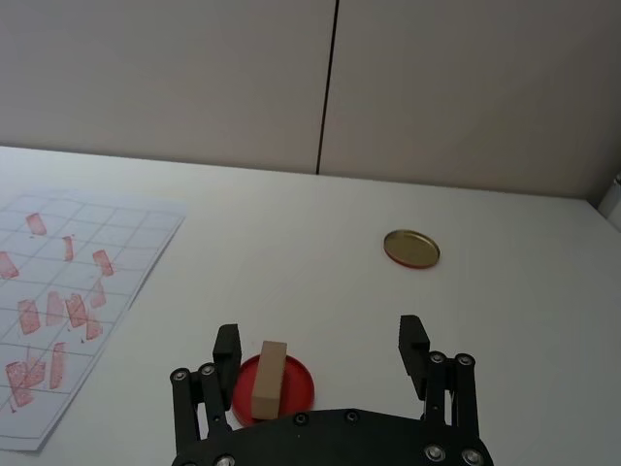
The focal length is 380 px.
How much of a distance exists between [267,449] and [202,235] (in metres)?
0.35

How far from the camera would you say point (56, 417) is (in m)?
0.27

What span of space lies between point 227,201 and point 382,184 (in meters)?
0.23

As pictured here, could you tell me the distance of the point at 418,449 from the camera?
104 mm

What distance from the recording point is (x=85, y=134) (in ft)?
1.75

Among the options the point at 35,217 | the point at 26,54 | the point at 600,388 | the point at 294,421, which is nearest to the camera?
the point at 294,421

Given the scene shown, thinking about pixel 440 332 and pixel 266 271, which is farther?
pixel 266 271

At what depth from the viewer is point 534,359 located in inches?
13.64

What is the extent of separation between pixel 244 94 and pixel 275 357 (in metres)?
0.36

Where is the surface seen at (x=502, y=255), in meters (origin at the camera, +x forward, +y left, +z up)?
(0.464, -0.235, -0.027)

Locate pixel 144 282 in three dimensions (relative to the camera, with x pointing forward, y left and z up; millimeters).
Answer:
(371, 161, -48)

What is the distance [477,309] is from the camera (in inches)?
15.42

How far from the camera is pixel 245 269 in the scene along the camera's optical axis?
40.2 cm

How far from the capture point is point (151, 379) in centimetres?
29.6

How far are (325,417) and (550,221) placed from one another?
539 millimetres

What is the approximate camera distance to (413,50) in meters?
0.47

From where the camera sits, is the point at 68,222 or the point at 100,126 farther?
the point at 100,126

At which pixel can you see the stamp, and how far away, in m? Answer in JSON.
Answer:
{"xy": [271, 380], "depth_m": 0.264}
